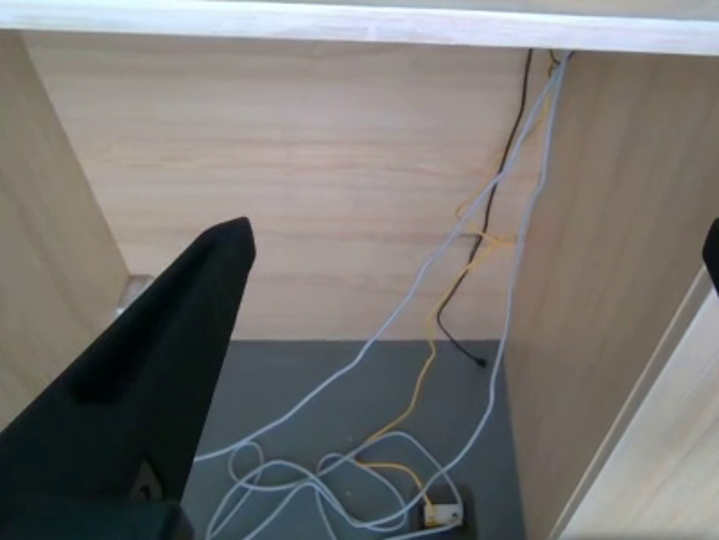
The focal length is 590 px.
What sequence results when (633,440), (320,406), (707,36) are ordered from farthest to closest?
1. (320,406)
2. (633,440)
3. (707,36)

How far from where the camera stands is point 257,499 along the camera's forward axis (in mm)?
1142

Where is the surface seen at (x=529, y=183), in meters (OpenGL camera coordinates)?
(0.287, 0.143, -0.969)

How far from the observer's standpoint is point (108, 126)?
976mm

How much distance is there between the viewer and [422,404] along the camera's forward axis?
3.989 ft

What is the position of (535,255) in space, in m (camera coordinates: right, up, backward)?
(0.302, 0.024, -0.988)

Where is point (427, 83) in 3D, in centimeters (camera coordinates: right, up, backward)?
(10.3, 27.2, -86.4)

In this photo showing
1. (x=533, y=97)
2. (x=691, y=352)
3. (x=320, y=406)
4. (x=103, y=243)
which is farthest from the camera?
(x=320, y=406)

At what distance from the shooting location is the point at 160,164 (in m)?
1.021

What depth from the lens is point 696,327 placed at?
45.9 centimetres

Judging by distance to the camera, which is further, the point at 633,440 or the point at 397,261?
the point at 397,261

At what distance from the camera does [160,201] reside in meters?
1.082

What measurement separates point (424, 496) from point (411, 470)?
54mm

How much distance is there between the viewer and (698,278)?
0.441m

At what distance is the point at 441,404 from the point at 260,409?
0.364 metres

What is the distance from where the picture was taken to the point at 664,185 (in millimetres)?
507

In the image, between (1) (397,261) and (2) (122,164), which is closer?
(2) (122,164)

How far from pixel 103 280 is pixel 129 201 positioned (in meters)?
0.147

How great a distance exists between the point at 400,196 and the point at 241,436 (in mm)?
570

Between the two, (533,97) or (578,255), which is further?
(533,97)

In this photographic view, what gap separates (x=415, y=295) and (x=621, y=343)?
0.623 m

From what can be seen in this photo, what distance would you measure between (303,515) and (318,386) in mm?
251

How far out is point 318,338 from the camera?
1339mm
